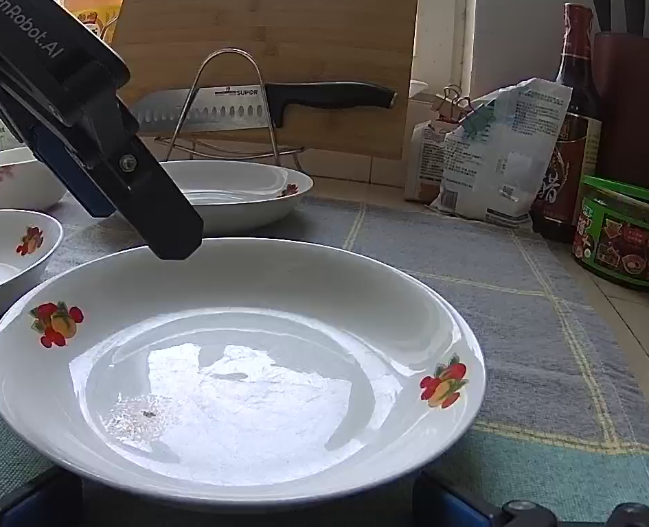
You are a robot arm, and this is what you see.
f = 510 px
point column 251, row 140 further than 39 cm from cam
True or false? True.
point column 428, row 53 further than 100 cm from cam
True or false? False.
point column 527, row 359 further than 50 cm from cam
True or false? False.
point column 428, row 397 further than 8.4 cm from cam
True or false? True.
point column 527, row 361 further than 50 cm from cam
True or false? False.
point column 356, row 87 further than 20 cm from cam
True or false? True.
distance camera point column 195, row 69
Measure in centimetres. 53 cm.
